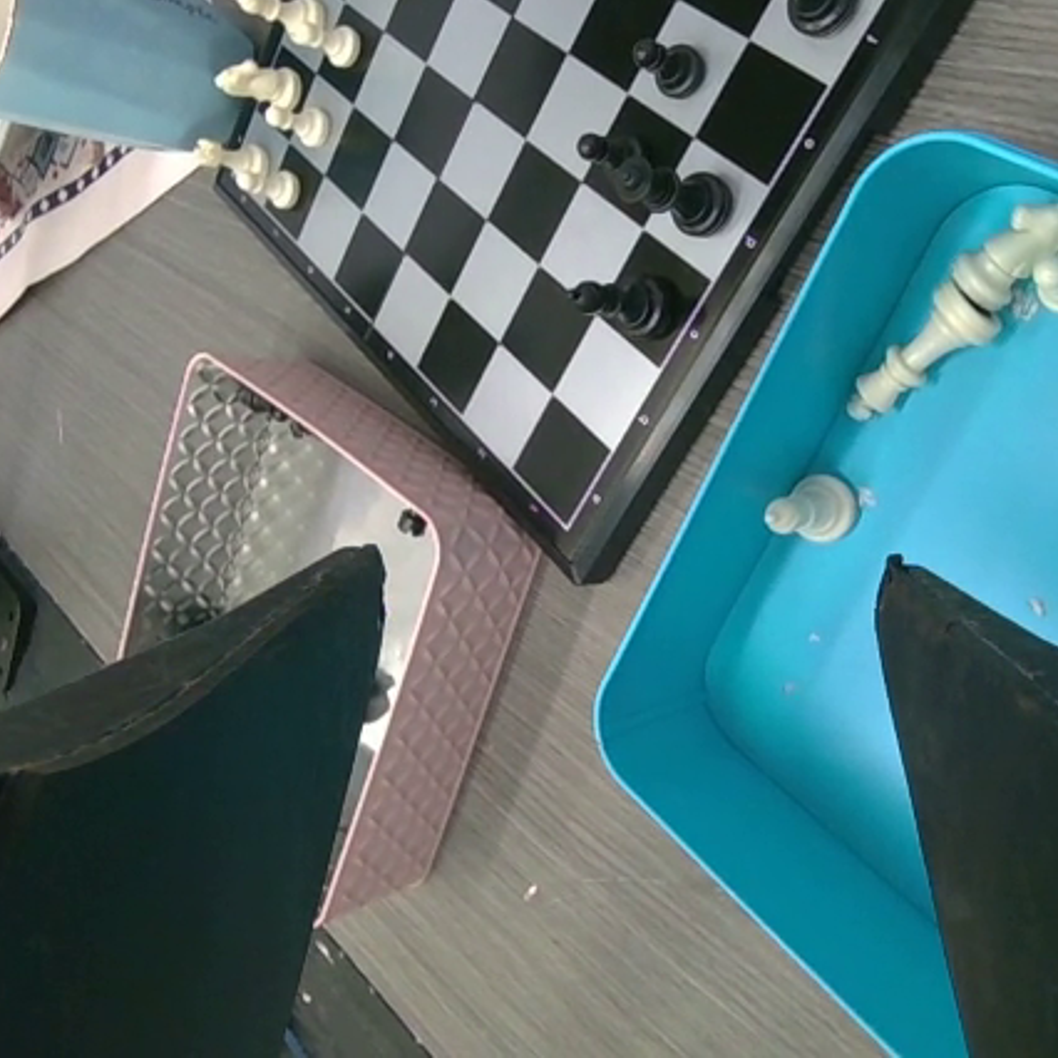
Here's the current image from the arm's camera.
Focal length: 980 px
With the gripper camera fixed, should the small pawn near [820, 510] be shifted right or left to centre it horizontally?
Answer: left
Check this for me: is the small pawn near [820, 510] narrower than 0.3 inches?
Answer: No
